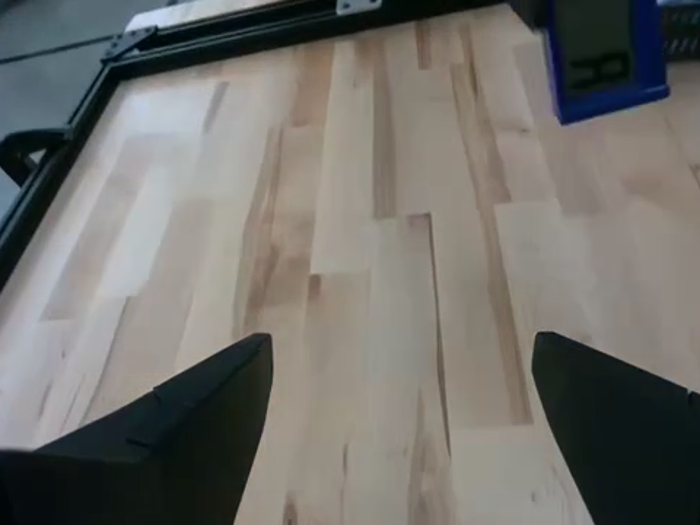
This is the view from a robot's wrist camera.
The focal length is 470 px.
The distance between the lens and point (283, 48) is fifty-three centimetres.
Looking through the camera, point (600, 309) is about twenty-seven centimetres away.
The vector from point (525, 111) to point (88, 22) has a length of three hundred fifty-seven centimetres.
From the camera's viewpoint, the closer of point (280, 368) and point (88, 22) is point (280, 368).
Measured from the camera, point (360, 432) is twenty-six centimetres away.
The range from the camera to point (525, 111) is thirty-eight centimetres.
